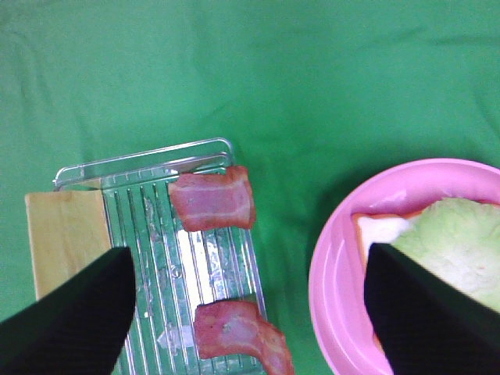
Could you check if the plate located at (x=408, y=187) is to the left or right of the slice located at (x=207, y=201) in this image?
right
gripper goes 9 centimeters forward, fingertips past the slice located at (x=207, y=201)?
no
